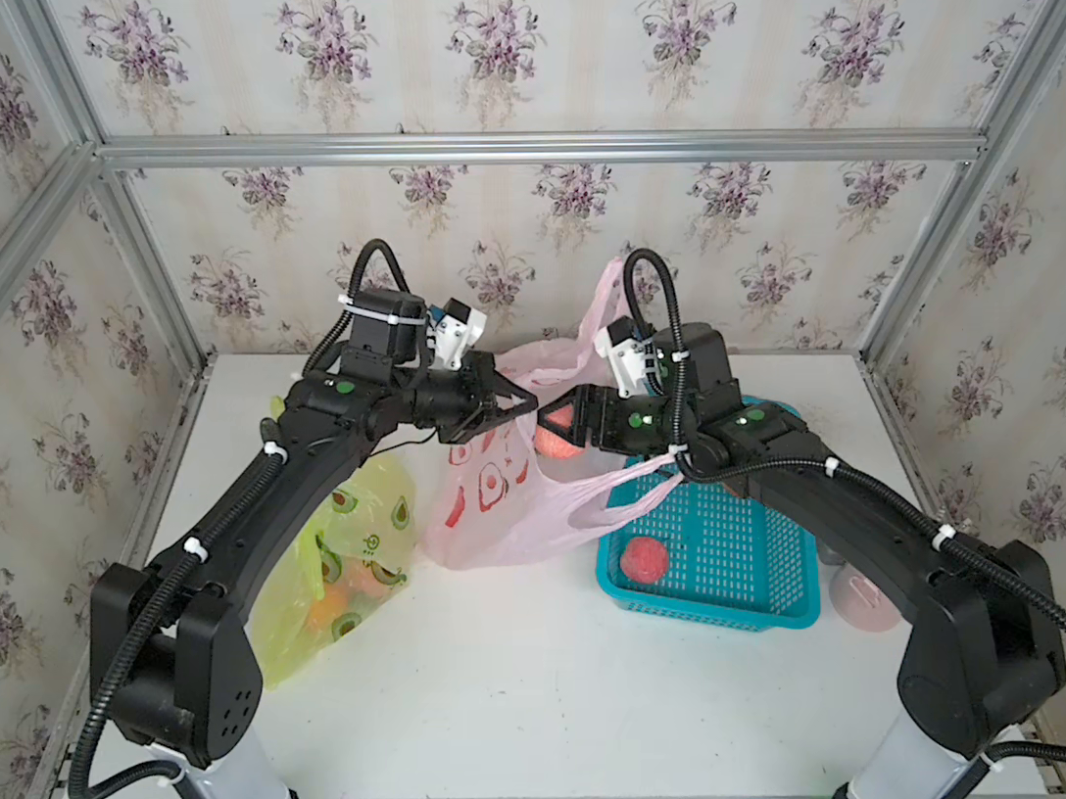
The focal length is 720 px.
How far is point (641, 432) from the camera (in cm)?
73.1
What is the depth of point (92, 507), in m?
0.974
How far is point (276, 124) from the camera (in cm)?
95.8
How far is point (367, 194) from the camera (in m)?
1.041
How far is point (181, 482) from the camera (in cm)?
105.9
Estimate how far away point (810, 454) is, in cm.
59.1
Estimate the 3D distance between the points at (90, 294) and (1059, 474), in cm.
124.9
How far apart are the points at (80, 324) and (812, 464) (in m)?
0.914
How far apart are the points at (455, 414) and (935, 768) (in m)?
0.496
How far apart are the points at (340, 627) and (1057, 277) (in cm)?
98.4
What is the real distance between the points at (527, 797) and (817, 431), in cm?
69.4
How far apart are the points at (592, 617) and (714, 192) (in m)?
0.637
